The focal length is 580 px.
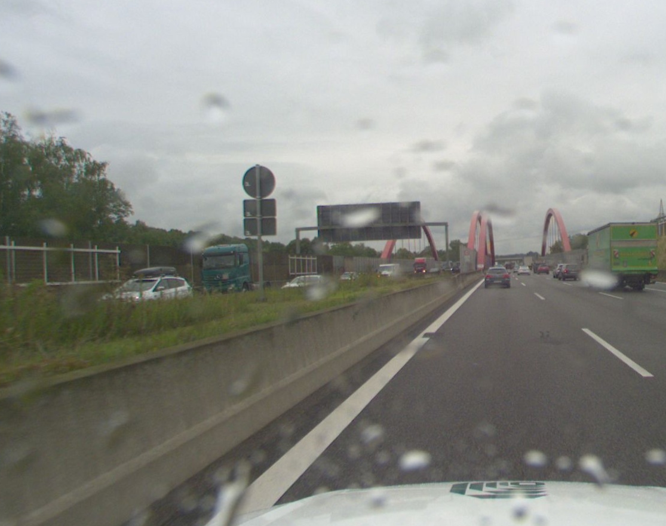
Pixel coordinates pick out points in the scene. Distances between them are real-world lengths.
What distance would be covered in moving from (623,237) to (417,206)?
50.5 m

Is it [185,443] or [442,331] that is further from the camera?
[442,331]

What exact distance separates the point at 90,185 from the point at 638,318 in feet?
158

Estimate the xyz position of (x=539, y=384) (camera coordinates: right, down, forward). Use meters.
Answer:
(2.60, 1.53, 6.93)

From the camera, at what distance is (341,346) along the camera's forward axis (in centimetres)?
898

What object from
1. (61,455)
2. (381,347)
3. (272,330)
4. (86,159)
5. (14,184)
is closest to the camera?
(61,455)

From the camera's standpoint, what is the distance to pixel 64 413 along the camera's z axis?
3.76 m

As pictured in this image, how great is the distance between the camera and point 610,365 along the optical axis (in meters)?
7.85

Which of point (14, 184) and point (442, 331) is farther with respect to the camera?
point (14, 184)

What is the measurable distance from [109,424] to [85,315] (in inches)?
117

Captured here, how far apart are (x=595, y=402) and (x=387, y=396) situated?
2465mm

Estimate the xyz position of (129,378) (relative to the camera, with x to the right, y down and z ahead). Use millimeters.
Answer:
(-1262, 764, 4374)

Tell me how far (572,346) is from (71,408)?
8384mm

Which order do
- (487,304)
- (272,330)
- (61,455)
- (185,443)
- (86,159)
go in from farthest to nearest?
(86,159), (487,304), (272,330), (185,443), (61,455)

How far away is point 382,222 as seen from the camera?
78.5 metres

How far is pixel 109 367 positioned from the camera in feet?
13.9

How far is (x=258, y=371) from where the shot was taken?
20.3 ft

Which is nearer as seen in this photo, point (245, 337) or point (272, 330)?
point (245, 337)

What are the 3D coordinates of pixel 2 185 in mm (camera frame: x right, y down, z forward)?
(-23653, -5831, 52277)

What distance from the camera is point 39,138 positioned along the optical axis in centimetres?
6461

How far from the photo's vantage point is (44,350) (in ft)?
20.1

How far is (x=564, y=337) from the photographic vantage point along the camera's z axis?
37.4 feet

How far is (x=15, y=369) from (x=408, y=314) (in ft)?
37.4
